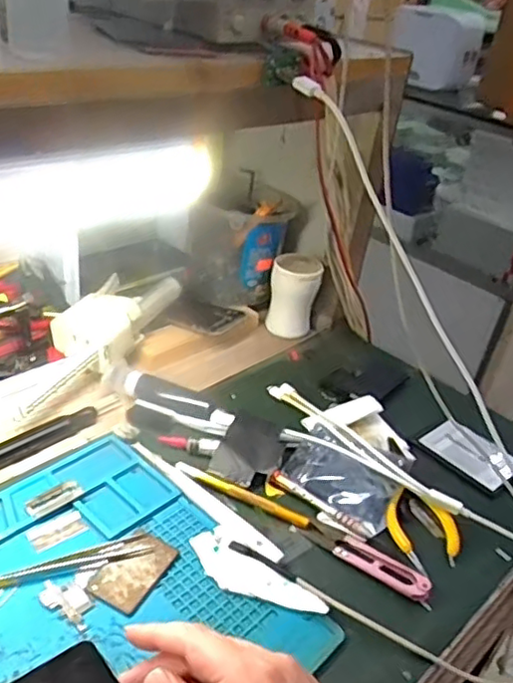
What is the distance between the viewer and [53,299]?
0.685 m

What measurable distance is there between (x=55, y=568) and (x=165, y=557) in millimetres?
74

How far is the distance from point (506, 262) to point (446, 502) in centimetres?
81.8

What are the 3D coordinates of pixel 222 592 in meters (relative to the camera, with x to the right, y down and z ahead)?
(-0.023, 0.168, 0.426)

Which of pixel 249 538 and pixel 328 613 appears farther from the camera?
pixel 249 538

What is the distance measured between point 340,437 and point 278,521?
10.5 cm

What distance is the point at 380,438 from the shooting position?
58.6cm

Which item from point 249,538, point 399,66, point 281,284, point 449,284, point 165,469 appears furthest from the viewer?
point 449,284

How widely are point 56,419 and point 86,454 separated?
0.049m

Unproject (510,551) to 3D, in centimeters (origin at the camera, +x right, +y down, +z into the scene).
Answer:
(19.1, 15.8, 48.9)

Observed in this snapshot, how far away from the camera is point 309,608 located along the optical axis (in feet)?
1.374

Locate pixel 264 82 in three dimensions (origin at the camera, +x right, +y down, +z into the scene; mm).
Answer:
(6, -193, 479)

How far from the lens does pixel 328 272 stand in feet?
2.249

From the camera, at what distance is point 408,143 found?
80.07 inches

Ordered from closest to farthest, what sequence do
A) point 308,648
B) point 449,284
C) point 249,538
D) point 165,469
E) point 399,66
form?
point 308,648
point 249,538
point 165,469
point 399,66
point 449,284

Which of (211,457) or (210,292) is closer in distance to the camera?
(211,457)

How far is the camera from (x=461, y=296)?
4.319 ft

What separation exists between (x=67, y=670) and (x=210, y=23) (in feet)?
1.426

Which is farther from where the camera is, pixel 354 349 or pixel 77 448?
pixel 354 349

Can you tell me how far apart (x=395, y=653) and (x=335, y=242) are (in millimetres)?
371

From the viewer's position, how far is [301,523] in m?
0.486

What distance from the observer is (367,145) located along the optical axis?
24.46 inches

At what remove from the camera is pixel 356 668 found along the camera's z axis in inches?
15.83
